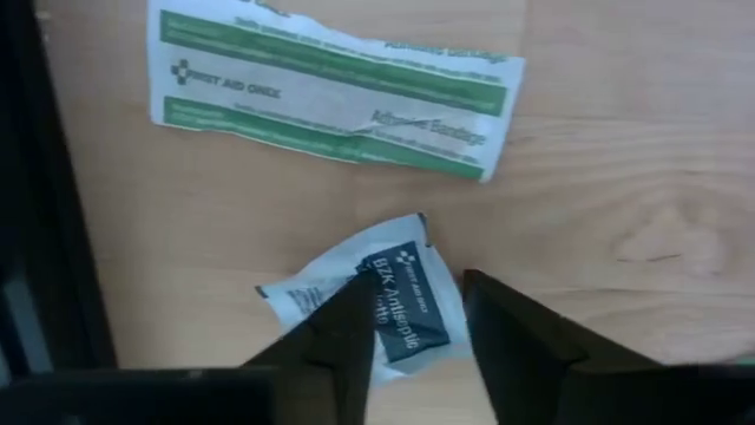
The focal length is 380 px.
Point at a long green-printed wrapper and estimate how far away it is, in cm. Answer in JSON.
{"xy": [336, 87], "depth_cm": 9.3}
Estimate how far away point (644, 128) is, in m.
0.09
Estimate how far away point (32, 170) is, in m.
0.09
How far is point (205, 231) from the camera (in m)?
0.11
